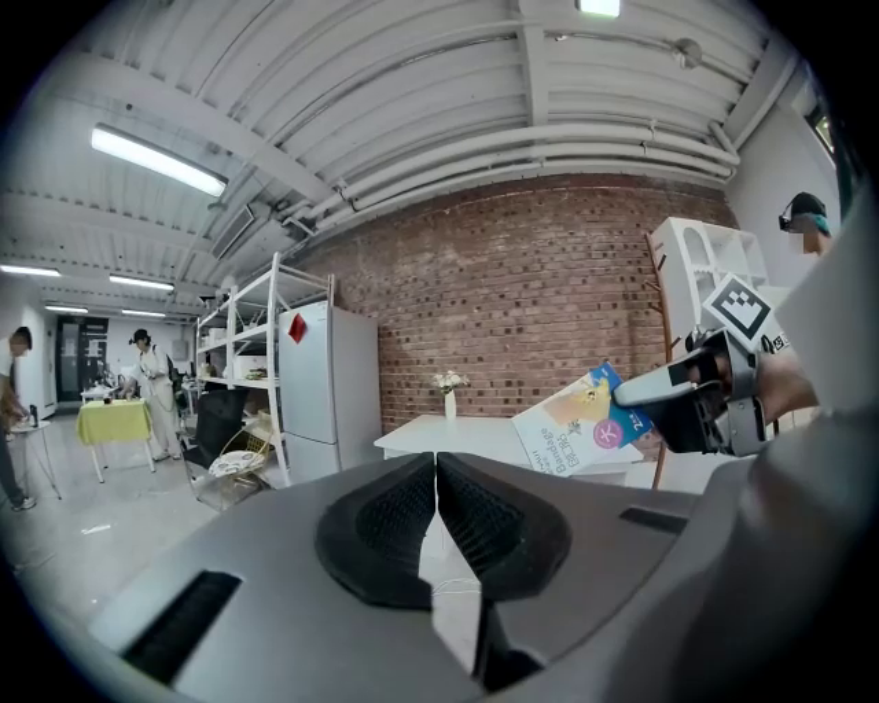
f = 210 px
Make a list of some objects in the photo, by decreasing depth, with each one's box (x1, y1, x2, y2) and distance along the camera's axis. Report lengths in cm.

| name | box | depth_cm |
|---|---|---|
| white metal shelf | [233, 265, 328, 308] | 169.0 |
| white metal shelf | [233, 323, 269, 342] | 138.0 |
| white refrigerator | [277, 302, 382, 483] | 114.4 |

